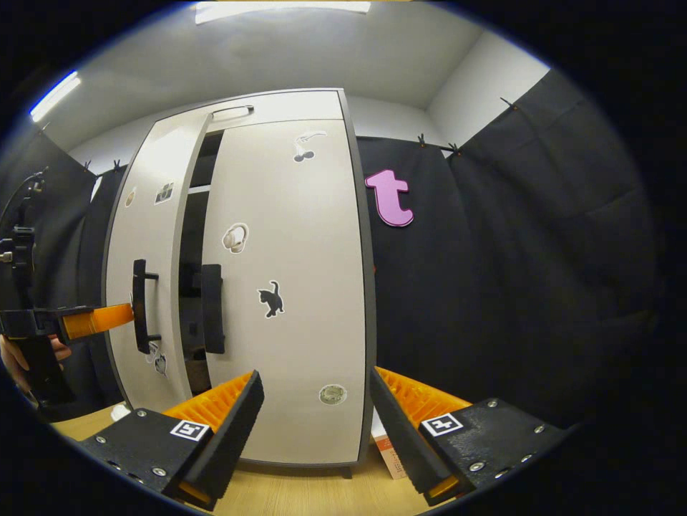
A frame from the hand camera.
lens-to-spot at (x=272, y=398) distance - 26.7 centimeters.
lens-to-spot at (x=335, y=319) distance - 30.6 centimeters.
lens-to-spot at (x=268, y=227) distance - 32.0 centimeters.
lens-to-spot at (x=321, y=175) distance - 34.9 centimeters.
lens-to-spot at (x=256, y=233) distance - 31.5 centimeters.
